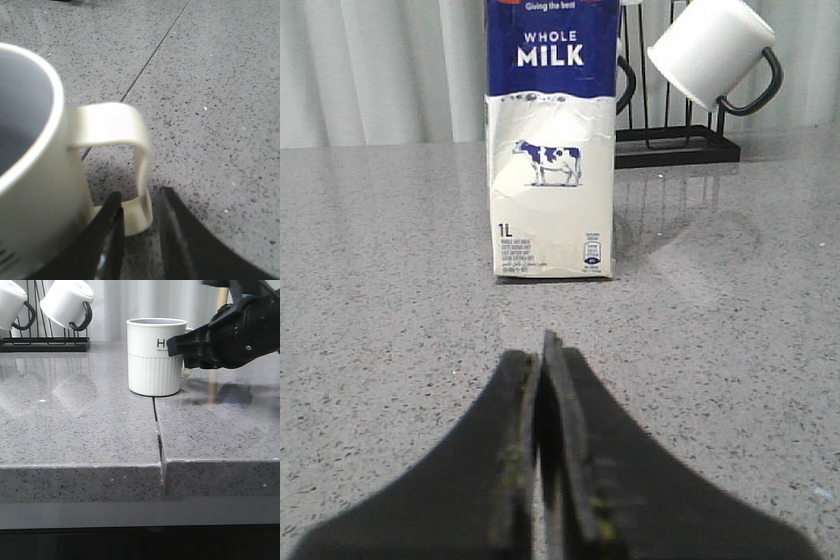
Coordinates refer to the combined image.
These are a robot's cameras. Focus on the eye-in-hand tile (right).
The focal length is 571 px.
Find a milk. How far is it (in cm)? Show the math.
Position in the image: (552, 140)
Edge pixels: (487, 139), (614, 139)
Apparent span = 614 − 487 = 127 px
Real span ≈ 7.2 cm
Distance = focal length × real span ÷ apparent span = 571 × 7.2 ÷ 127 = 32.4 cm
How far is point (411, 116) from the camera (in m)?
0.761
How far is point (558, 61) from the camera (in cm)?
30.8
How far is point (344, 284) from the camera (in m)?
0.375
